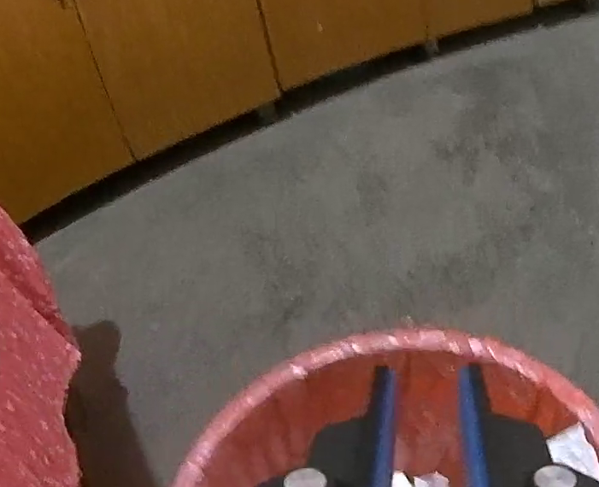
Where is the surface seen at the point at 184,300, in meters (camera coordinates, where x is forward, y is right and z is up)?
(0.872, -0.197, -0.093)

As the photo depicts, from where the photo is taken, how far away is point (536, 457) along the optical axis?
7.9 cm

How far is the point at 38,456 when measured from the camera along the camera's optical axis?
1.378ft

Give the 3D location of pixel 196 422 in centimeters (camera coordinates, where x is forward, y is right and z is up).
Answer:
(68.1, -14.9, -23.9)

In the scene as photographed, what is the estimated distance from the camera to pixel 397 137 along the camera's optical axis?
3.521ft

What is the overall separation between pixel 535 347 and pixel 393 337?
36.4 cm

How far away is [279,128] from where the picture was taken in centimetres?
124.0

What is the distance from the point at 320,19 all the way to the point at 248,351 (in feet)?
2.648

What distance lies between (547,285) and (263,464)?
51.4cm

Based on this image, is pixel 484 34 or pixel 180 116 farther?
pixel 484 34

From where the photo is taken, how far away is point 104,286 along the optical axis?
0.968 meters

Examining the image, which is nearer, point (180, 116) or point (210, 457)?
point (210, 457)

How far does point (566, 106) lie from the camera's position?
40.17 inches

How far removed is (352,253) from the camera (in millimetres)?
843

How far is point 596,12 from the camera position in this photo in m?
1.446

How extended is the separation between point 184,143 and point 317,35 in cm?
42.7

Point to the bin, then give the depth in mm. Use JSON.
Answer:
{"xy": [260, 421], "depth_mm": 336}

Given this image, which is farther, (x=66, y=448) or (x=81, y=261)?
(x=81, y=261)
